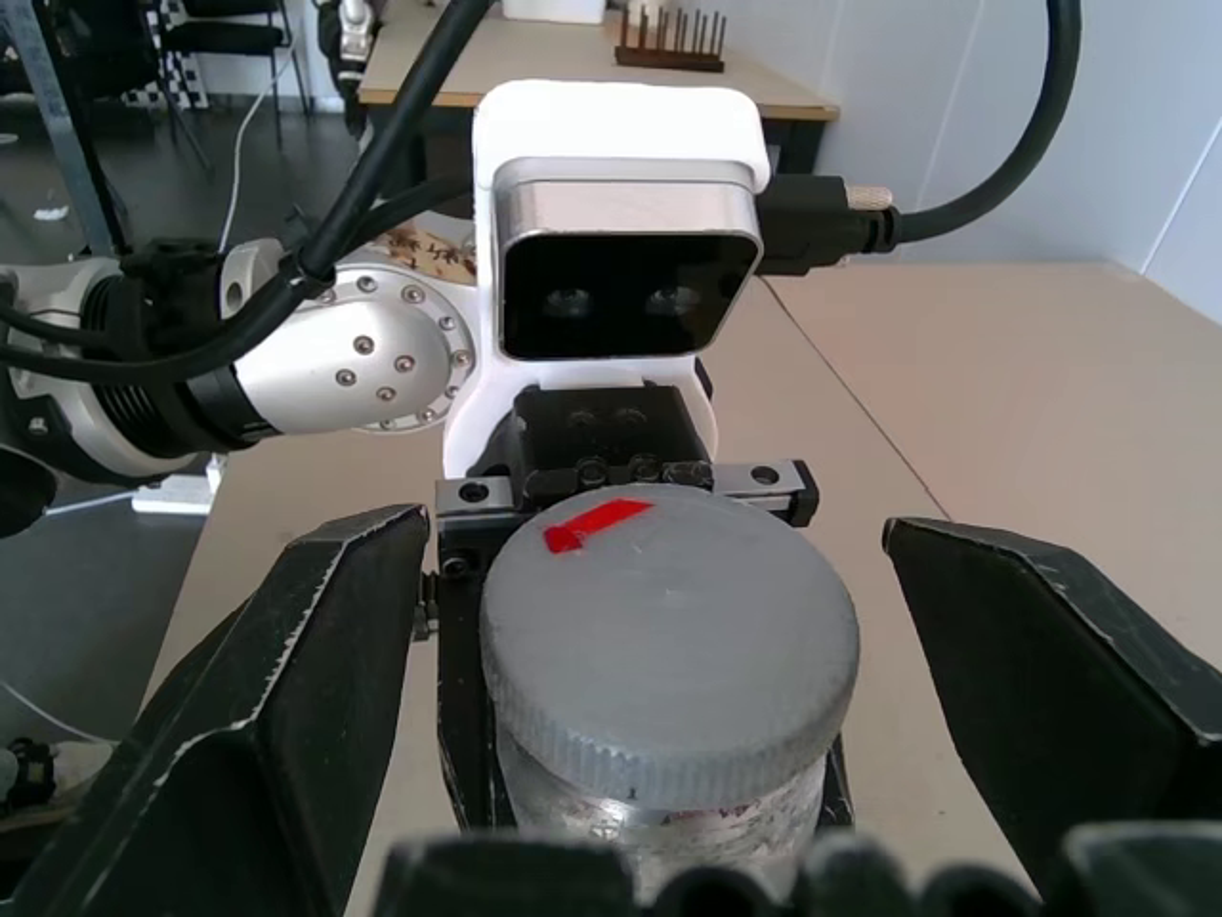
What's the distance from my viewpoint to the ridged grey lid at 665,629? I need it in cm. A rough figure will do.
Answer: 9 cm.
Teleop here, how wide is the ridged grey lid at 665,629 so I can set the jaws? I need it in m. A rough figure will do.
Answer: 0.04 m.
